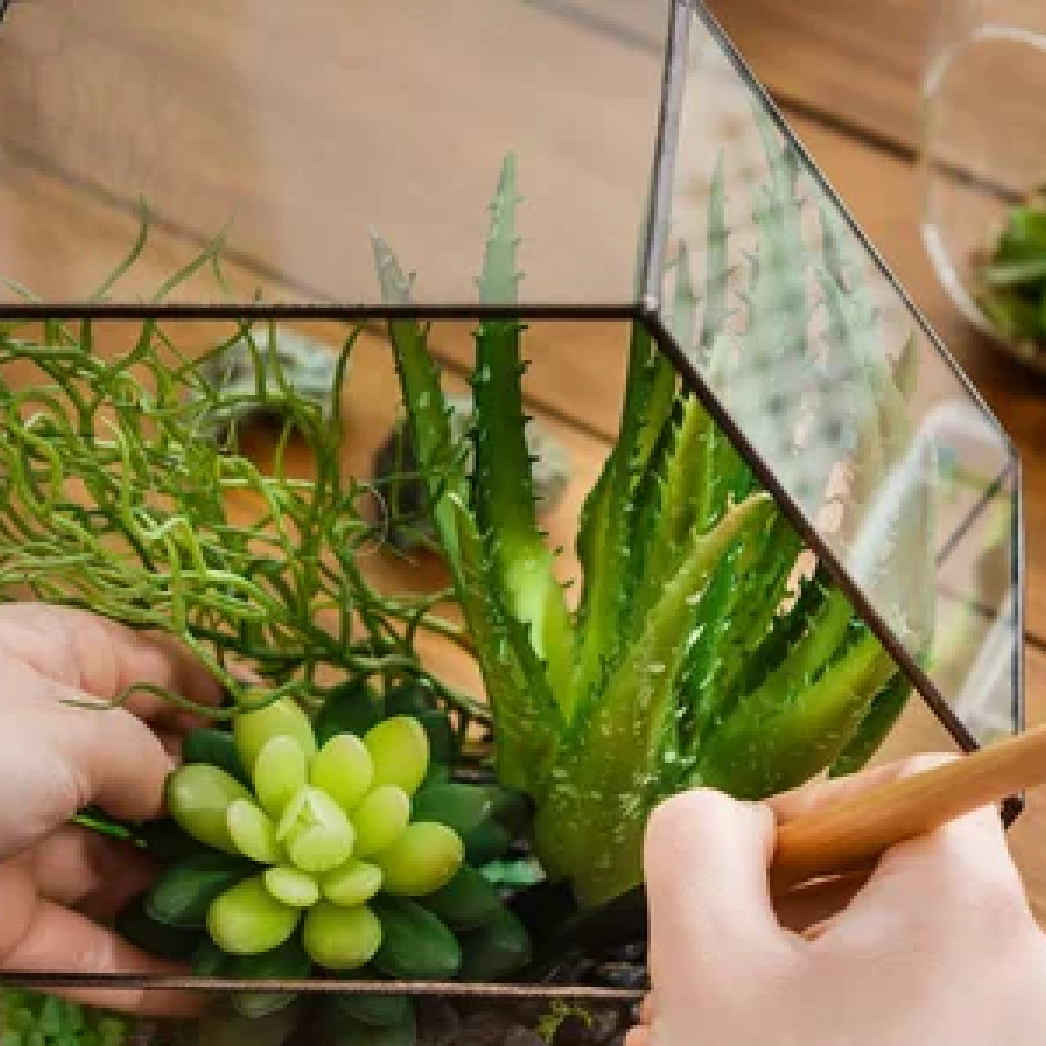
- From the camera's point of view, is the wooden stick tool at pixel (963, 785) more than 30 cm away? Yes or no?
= yes
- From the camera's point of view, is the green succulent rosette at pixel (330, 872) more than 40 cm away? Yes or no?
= yes
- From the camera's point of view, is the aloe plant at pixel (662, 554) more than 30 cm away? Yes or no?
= yes
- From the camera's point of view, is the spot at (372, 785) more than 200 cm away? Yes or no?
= no
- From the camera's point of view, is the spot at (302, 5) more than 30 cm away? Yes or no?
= yes
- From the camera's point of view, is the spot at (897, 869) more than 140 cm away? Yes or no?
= no
